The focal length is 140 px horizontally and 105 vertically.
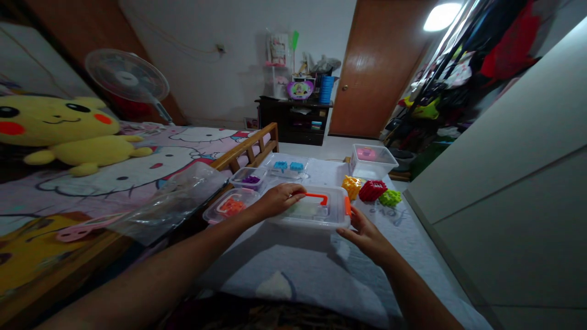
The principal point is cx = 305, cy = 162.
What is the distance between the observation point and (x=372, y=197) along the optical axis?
1.605 ft

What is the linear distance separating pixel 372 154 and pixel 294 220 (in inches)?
49.63

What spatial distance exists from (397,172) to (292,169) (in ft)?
4.53

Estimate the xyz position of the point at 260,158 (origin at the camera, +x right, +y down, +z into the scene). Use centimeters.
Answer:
(-30.0, -3.9, 94.5)

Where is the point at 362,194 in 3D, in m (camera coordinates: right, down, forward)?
(0.205, 0.152, 0.513)

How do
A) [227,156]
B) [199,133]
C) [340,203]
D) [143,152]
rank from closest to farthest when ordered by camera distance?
[340,203]
[227,156]
[143,152]
[199,133]

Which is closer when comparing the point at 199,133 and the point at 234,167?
the point at 234,167

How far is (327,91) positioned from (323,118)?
0.41m

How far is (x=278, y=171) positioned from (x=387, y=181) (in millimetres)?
481

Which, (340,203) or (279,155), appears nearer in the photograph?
(340,203)

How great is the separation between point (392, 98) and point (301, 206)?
95.41 inches

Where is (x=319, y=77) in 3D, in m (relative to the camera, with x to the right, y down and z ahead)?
(0.167, -1.371, 1.720)

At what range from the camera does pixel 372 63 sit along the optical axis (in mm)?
1700

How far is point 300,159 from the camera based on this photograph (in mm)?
736

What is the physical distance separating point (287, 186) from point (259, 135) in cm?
62.6

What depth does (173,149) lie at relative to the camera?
3.004ft

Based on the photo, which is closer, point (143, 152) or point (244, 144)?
point (244, 144)

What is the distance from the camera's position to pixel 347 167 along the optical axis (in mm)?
705

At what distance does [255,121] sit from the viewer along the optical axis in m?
2.47

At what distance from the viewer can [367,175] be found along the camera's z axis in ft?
2.08

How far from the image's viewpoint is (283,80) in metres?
1.74

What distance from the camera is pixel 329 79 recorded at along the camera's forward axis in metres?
1.60

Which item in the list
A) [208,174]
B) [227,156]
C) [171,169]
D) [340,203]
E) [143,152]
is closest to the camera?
[340,203]
